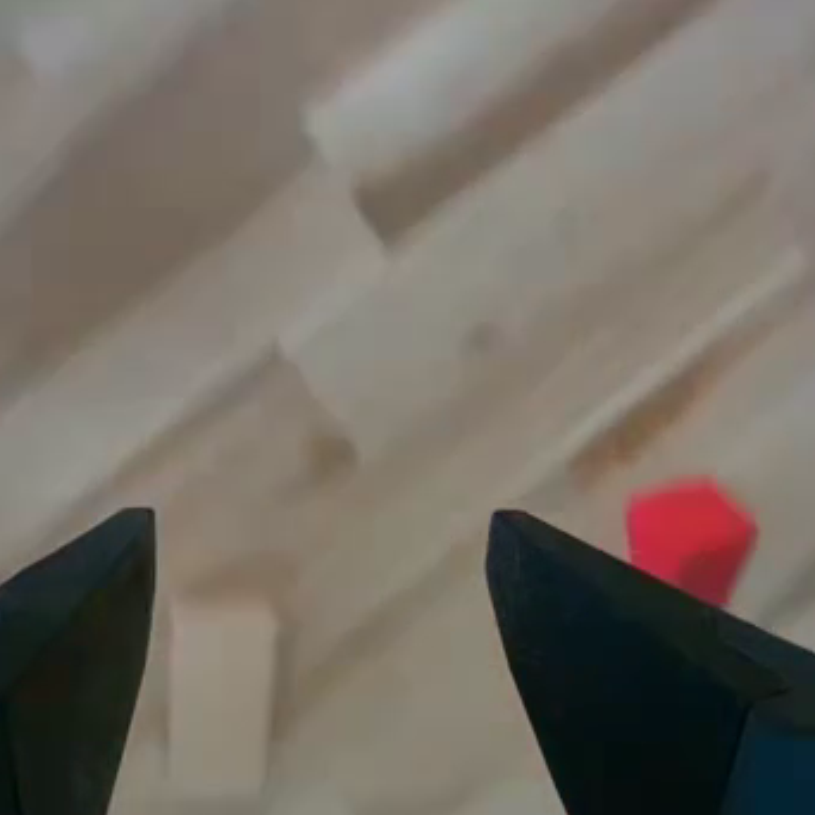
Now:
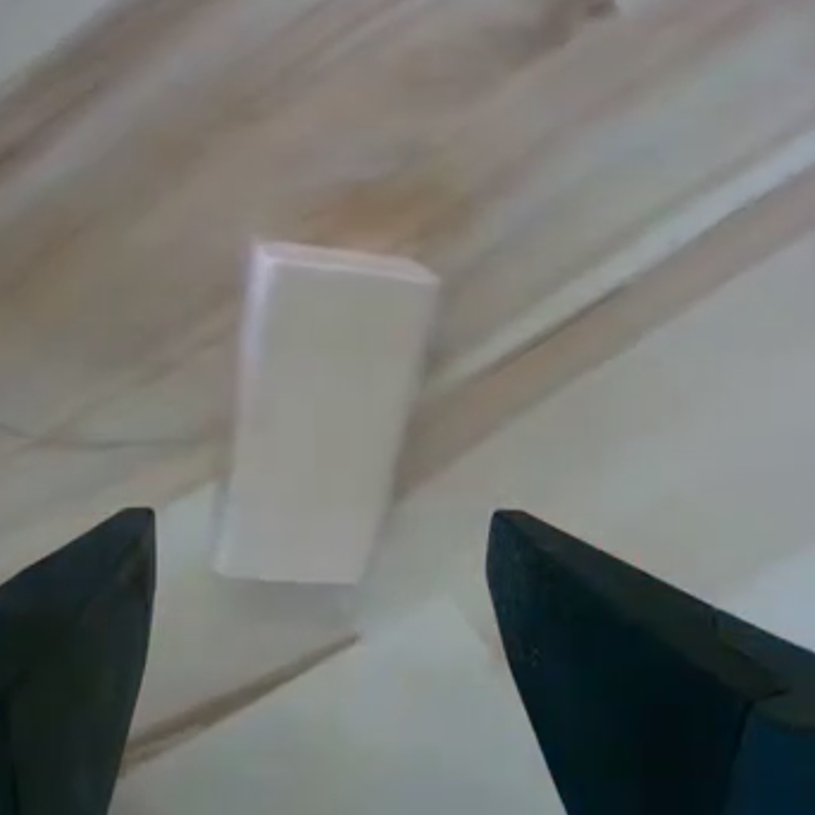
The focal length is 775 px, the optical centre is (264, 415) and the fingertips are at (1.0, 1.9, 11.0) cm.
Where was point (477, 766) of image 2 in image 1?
out of view
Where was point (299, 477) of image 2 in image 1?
[212, 731]
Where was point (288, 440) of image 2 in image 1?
[203, 710]
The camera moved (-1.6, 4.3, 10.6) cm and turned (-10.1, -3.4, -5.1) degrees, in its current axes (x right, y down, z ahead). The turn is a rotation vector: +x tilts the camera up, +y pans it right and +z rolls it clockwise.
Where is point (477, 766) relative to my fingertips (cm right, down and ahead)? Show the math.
In image 1: out of view, so can't triangulate
Depth by eye ≈ 20.7 cm
Right of the camera = (x - centre x) × depth / focal length = (477 - 264) × 20.7 / 775 = 5.7 cm
Down from the camera = (y - centre y) × depth / focal length = (766 - 415) × 20.7 / 775 = 9.4 cm
Offset = (right, down, depth) - fingertips = (5.7, 9.4, 20.7) - (1.0, 1.9, 11.0) = (4.7, 7.5, 9.7) cm
Is that point where the fingertips would close? no
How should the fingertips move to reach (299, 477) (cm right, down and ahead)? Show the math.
In image 1: (212, 731)
Lens distortion: small
Corrected for the turn = (212, 731) rotated by (10.1, 3.4, 5.1) degrees = (239, 577)
Shift in y = 577 - 477 = 100 px
Pixels from centre = 577 - 415 = 162 px
Depth = (focal length × move down - pixels from centre × move ahead) / shift = (775 × 4.3 - 162 × 10.6) / 100 = (3332.5 - 1717.2) / 100 = 1615.3 / 100 = 16.2 cm
Right of the camera = (x - centre x) × depth / focal length = (299 - 264) × 16.2 / 775 = 0.7 cm
Down from the camera = (y - centre y) × depth / focal length = (477 - 415) × 16.2 / 775 = 1.3 cm
Offset = (right, down, depth) - fingertips = (0.7, 1.3, 16.2) - (1.0, 1.9, 11.0) = (-0.3, -0.6, 5.2) cm
Is that point where the fingertips would close? no
